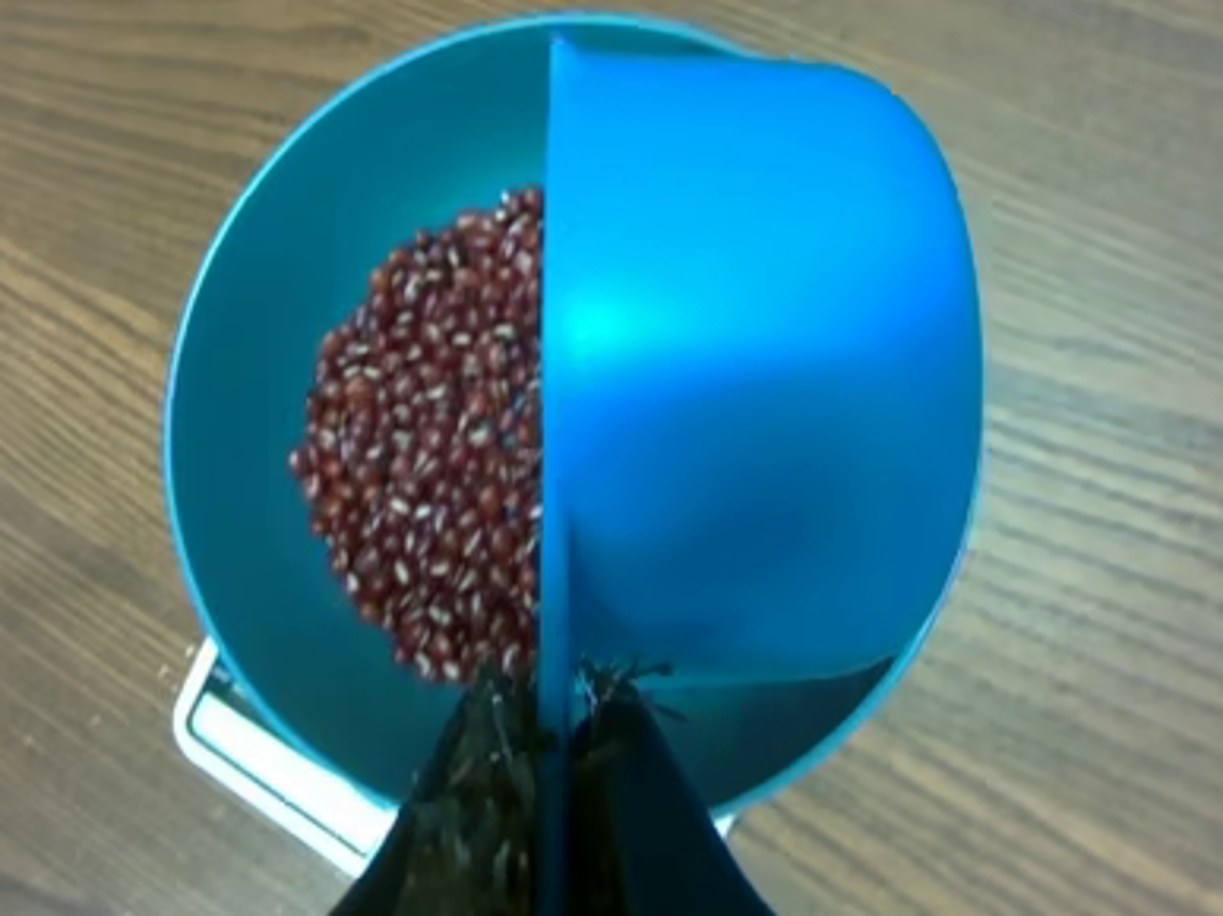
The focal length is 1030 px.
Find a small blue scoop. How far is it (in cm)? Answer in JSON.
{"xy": [760, 263], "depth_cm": 10.3}
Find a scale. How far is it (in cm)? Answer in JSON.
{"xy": [295, 791], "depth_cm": 28.7}
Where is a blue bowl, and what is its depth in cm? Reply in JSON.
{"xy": [421, 140], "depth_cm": 24.3}
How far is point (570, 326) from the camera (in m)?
0.099
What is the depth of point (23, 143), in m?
0.362
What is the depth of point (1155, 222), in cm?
28.5
